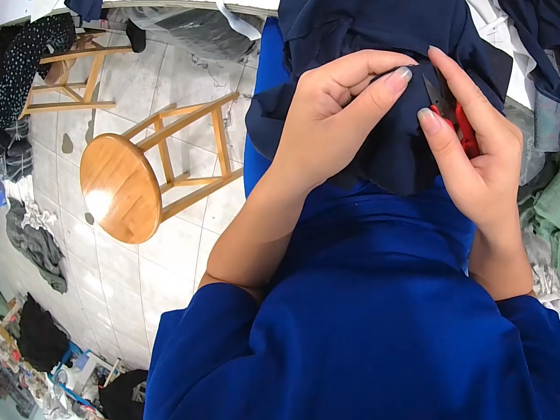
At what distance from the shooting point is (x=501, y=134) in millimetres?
132

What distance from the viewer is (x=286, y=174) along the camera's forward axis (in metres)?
0.20

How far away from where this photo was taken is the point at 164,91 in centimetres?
107.1

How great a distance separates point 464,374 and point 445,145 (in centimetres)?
17.5

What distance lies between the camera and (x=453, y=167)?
0.518 ft

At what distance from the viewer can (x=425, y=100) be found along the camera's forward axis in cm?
15.5

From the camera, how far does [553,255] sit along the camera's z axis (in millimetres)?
598

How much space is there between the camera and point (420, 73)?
0.14 metres

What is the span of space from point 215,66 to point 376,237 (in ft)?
3.14

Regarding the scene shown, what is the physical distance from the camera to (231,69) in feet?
3.18

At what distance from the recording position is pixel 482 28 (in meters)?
0.24

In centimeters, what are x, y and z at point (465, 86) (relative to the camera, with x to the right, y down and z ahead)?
(11.4, -7.8, 13.4)

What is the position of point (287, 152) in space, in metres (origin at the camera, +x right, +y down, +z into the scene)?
(0.005, -0.041, 0.194)

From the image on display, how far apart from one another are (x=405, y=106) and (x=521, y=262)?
0.767 feet

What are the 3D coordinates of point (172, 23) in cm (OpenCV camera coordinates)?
(-35.4, -53.8, 65.9)

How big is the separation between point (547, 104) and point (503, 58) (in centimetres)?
11.9
